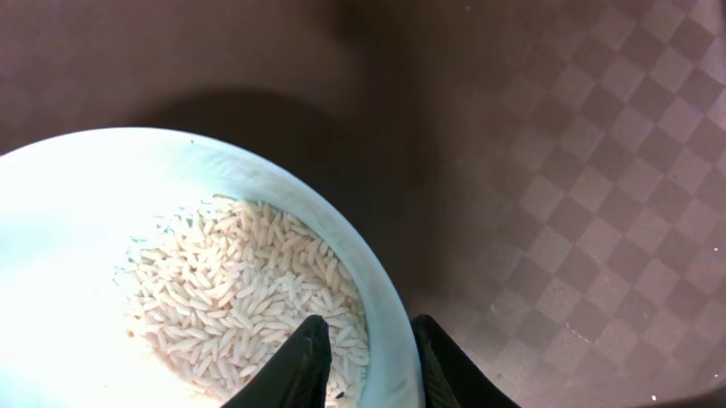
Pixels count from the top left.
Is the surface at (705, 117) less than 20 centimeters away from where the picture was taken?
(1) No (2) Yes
2
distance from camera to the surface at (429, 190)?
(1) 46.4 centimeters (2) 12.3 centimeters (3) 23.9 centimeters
2
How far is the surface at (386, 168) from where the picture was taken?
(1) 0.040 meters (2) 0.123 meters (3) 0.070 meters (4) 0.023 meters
2
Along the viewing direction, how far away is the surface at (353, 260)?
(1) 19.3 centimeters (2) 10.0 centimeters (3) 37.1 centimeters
2
